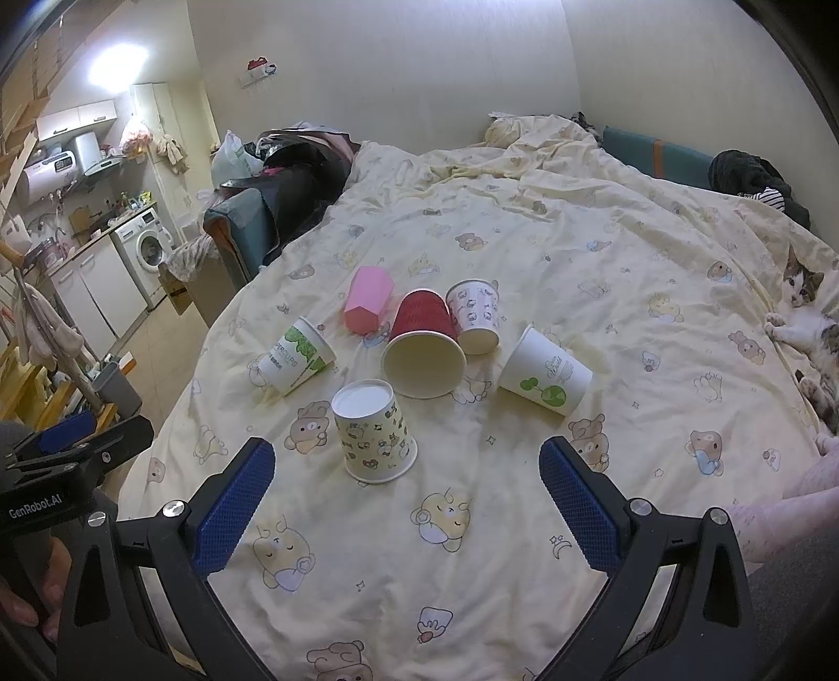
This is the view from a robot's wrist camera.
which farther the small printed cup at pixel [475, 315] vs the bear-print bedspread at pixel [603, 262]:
the bear-print bedspread
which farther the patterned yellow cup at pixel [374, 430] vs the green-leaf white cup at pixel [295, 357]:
the green-leaf white cup
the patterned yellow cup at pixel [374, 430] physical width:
6 cm
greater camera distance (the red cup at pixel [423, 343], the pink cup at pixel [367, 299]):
the pink cup
